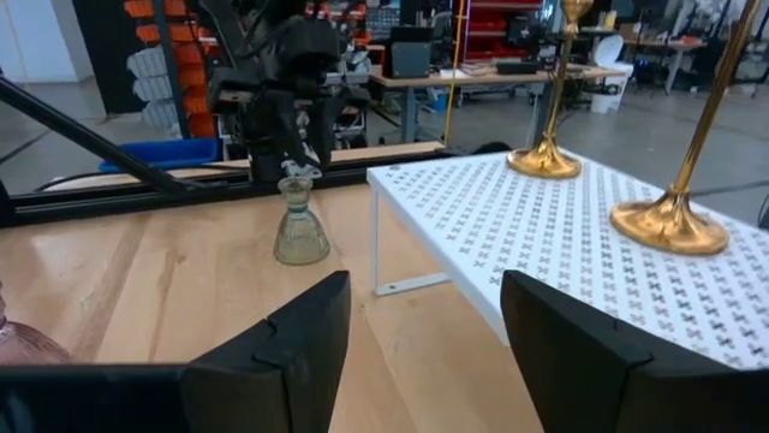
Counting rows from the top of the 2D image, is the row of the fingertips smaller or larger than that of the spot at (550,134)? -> larger
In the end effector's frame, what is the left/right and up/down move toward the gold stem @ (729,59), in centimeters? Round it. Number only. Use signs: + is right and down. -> (18, -6)
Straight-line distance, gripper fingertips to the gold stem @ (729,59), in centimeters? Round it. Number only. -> 23
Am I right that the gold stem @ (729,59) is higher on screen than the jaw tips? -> yes
